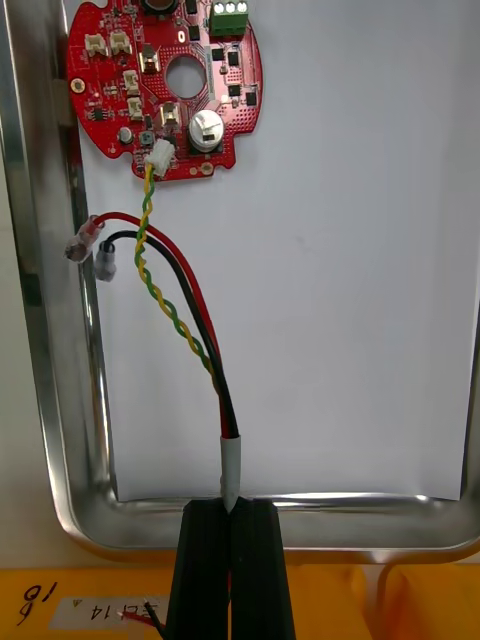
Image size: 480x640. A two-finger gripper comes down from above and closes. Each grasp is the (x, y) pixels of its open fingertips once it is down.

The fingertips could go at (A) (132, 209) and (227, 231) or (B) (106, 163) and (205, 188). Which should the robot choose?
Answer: B

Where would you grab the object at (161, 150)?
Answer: [[102, 146], [204, 197]]

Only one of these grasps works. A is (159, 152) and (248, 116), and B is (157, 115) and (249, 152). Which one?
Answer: B

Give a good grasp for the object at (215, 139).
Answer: [[167, 118], [240, 148]]

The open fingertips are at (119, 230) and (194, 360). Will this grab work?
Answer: No

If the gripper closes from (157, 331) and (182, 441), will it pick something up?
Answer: No

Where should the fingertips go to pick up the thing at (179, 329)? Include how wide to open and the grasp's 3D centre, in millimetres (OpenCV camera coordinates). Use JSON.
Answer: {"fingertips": [[142, 228], [178, 351]], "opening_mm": 62, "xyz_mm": [-34, -13, 192]}

